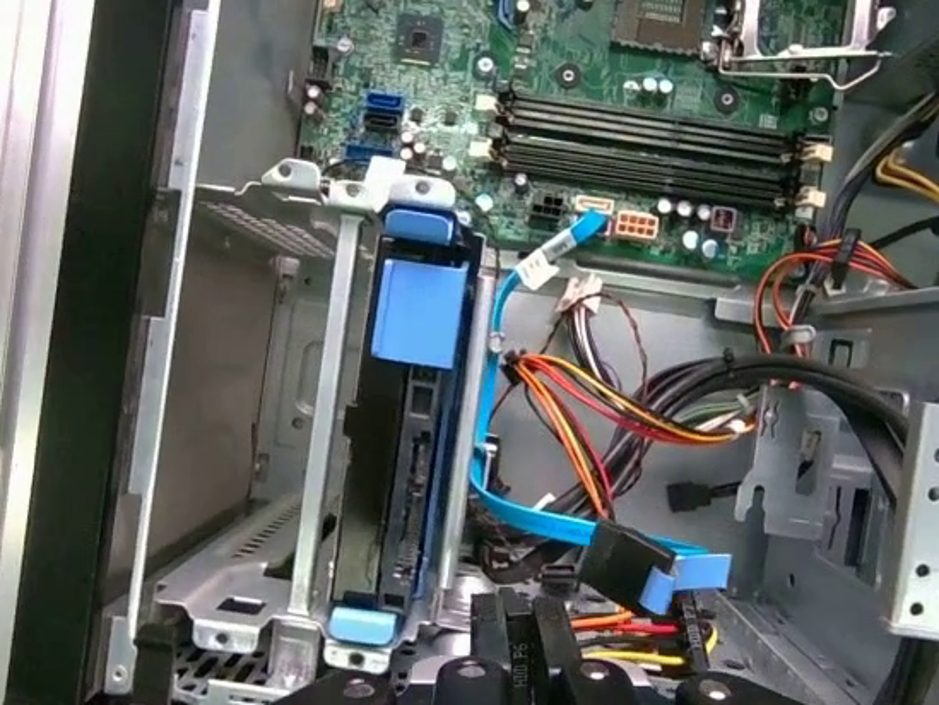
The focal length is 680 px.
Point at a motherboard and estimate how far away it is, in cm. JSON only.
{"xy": [543, 76], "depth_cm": 31.5}
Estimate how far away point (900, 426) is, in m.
0.219
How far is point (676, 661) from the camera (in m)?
0.164
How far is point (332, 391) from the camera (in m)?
0.180
